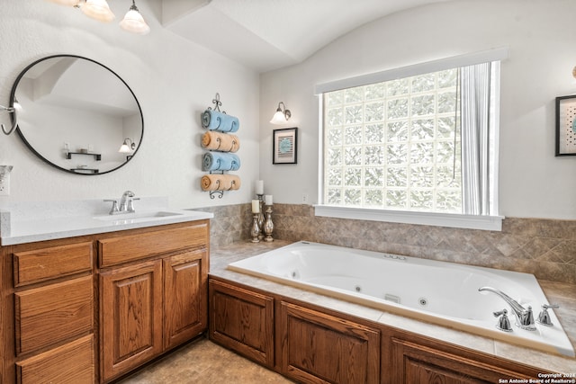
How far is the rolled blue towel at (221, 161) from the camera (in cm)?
290.4
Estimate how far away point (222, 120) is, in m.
2.865
